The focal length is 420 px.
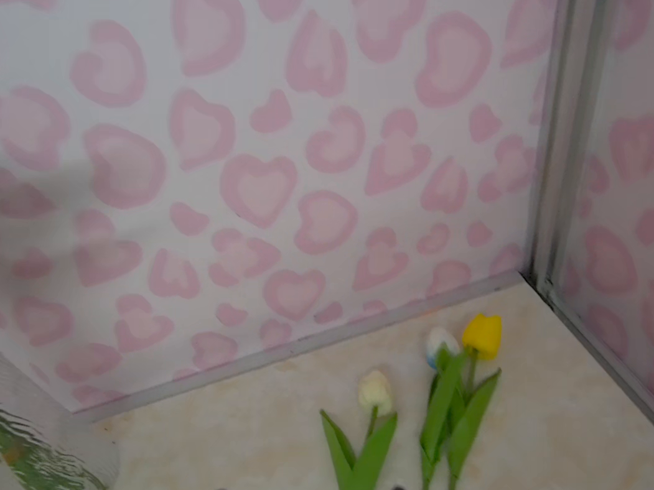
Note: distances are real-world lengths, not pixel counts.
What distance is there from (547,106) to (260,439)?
41.6 cm

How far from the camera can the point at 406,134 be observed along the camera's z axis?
408 millimetres

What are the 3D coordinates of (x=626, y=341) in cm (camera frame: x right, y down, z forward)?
(30.9, 9.6, 44.6)

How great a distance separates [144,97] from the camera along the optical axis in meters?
0.339

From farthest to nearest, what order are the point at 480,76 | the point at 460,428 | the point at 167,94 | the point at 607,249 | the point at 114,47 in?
the point at 607,249 → the point at 480,76 → the point at 460,428 → the point at 167,94 → the point at 114,47

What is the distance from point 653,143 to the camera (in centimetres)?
36.5

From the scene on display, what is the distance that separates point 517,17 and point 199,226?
331 mm

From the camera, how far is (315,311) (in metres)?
0.502

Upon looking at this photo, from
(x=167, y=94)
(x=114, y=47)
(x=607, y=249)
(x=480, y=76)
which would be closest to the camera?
(x=114, y=47)

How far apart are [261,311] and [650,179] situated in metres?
0.388

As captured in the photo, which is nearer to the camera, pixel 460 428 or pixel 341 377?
pixel 460 428

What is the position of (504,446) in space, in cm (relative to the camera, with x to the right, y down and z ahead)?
(15.4, 16.6, 36.4)

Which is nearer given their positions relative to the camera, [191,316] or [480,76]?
[480,76]

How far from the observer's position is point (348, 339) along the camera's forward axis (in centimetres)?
48.2

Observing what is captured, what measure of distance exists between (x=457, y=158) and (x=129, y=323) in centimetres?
38.6

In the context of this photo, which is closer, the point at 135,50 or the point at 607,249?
the point at 135,50

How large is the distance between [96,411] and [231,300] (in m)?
0.215

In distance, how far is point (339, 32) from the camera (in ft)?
1.143

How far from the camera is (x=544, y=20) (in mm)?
383

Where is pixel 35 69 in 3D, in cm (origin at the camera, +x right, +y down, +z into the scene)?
(-22.0, -12.3, 31.2)

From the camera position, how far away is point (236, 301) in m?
0.467

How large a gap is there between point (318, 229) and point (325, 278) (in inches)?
2.55

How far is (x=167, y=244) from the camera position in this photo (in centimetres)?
40.9
